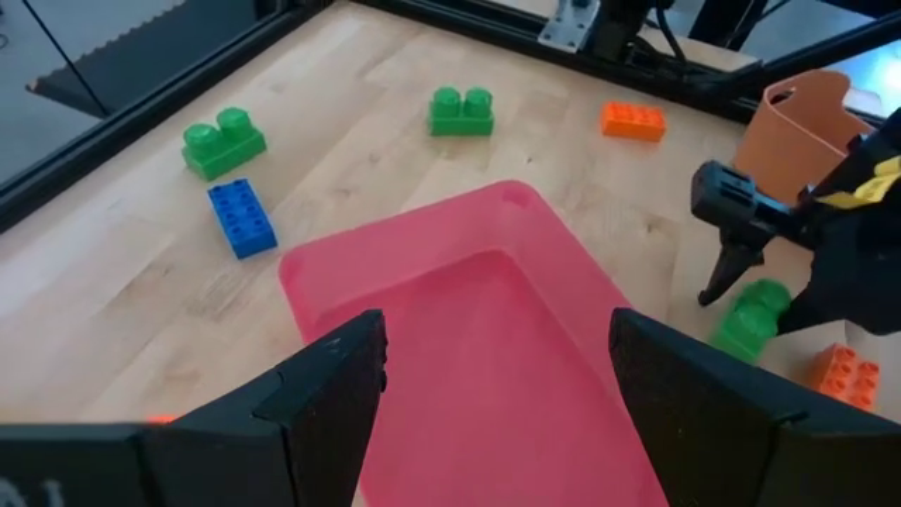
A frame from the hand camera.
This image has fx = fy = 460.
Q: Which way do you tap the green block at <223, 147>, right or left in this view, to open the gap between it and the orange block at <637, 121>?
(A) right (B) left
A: B
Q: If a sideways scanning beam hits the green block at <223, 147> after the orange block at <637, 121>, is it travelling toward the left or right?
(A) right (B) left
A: B
